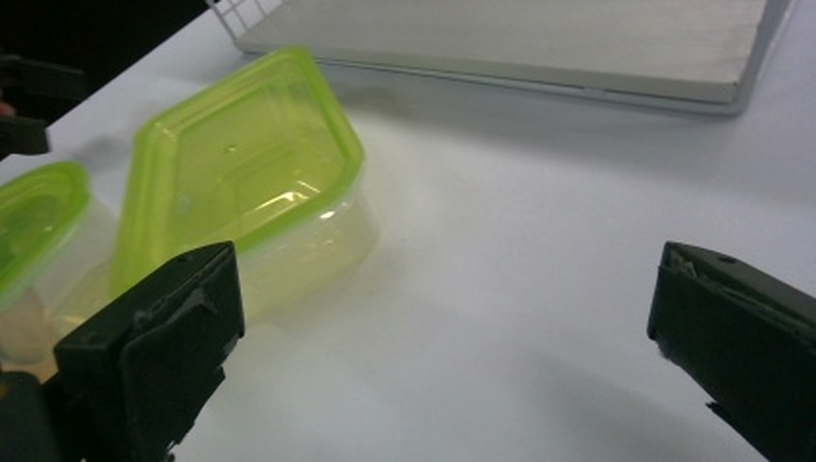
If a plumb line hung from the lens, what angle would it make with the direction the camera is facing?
About 42 degrees.

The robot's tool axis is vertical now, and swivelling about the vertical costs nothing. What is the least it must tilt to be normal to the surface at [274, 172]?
About 9 degrees.

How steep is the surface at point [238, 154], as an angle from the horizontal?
About 62 degrees.

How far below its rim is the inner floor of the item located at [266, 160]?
About 47 millimetres.

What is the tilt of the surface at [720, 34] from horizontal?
About 1 degree.

